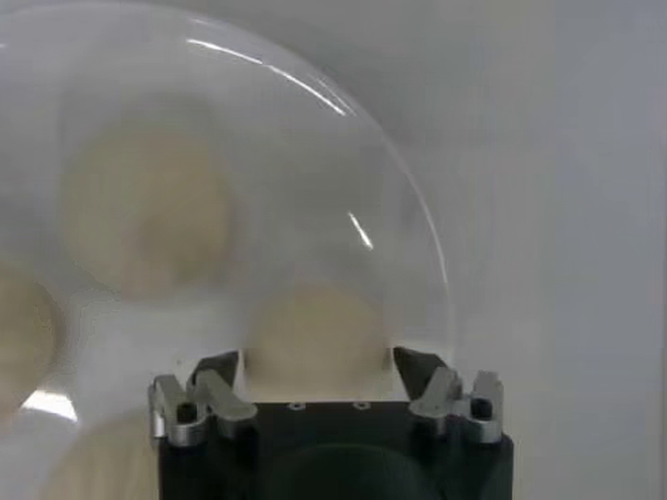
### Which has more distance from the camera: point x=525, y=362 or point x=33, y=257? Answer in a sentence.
My answer is point x=525, y=362.

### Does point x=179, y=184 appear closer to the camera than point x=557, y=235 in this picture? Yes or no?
yes

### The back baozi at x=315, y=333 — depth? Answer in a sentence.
It's about 24.1 cm away.

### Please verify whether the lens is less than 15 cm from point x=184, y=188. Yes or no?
no

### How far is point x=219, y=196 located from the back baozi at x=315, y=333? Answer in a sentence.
My estimate is 8.8 cm.

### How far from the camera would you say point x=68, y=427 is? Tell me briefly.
Looks like 20.5 cm.

